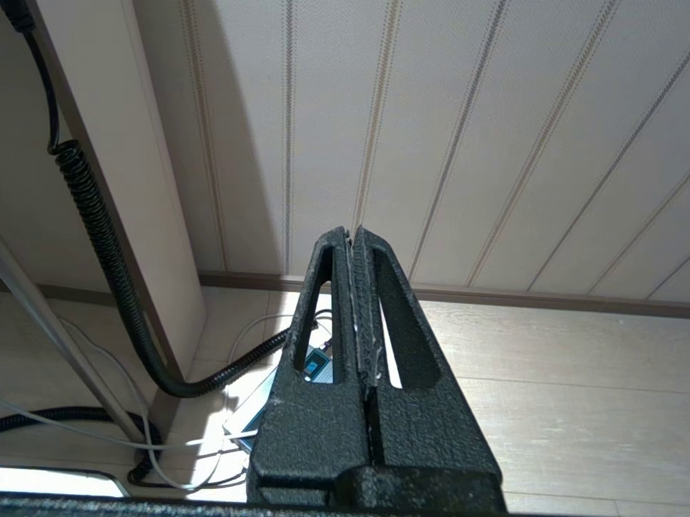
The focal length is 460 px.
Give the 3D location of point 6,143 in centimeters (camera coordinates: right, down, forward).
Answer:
(-46.3, -15.8, 59.5)

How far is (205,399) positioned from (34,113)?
1.654 ft

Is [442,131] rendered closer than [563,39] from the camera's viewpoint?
No

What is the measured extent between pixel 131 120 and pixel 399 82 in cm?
30.8

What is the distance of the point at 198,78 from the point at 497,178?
420 mm

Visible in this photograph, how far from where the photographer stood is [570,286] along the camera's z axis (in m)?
0.85

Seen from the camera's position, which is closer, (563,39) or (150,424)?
(563,39)

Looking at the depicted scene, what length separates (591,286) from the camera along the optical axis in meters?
0.84

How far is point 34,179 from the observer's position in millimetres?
650

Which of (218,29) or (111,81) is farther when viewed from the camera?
(218,29)

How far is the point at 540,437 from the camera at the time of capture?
793 mm

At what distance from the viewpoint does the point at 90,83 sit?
383 mm

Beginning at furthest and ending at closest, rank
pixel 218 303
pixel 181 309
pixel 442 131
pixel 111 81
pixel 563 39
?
pixel 218 303
pixel 181 309
pixel 442 131
pixel 563 39
pixel 111 81

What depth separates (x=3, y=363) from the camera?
77.7 cm

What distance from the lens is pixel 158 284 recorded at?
0.60m

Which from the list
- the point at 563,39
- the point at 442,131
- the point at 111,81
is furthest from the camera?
the point at 442,131

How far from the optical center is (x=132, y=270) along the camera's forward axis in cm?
52.7

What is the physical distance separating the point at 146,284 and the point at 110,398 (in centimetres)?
18.3

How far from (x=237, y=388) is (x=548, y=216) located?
570 mm

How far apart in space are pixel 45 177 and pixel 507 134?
647mm

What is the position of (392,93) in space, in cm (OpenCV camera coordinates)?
(5.6, -20.0, 56.8)

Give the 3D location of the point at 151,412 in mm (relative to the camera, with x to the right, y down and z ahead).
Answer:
(-323, 257, 745)

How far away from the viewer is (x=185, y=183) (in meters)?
0.71
